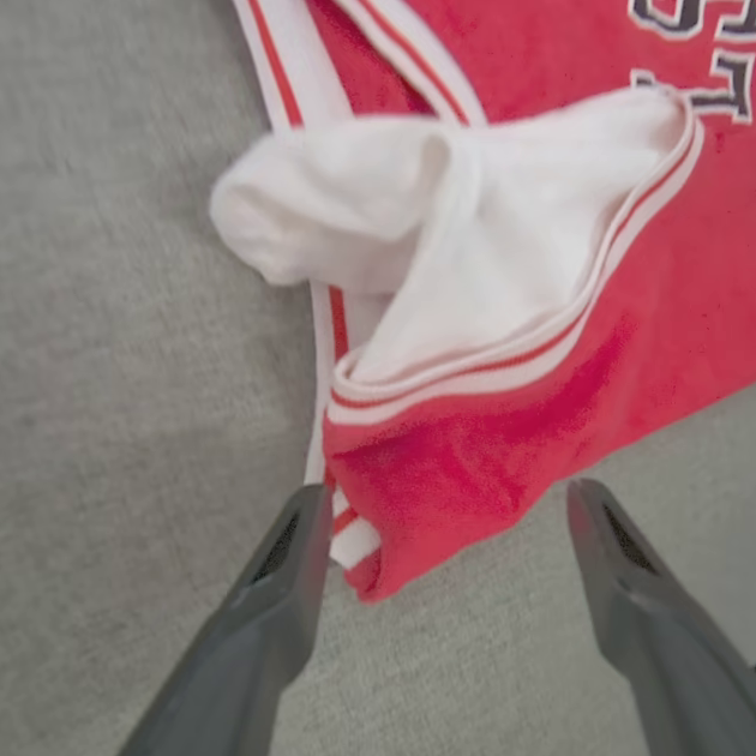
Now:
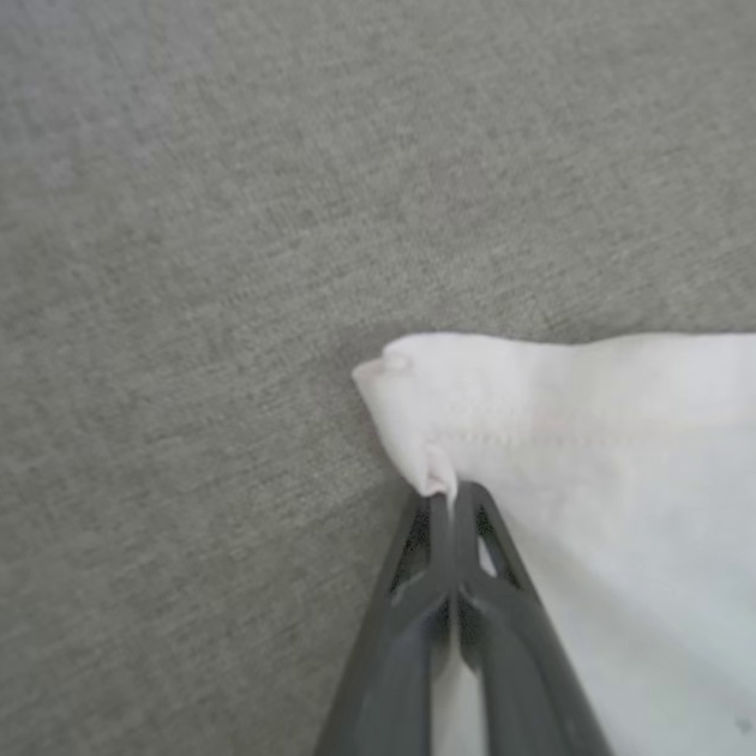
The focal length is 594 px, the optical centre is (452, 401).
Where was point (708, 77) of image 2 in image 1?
out of view
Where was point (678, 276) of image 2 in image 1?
out of view
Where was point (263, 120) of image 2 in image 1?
out of view
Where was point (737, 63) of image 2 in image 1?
out of view
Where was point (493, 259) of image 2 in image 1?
out of view
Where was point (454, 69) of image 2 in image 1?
out of view
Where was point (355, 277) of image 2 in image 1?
out of view
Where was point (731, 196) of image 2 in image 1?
out of view
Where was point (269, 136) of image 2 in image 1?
out of view
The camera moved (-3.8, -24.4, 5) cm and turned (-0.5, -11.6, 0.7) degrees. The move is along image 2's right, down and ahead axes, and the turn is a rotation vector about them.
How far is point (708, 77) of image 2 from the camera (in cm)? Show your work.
Match in image 1: out of view, so can't triangulate
Estimated depth ≈ 15.5 cm
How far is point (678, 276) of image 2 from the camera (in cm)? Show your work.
Match in image 1: out of view, so can't triangulate
Estimated depth ≈ 14.2 cm
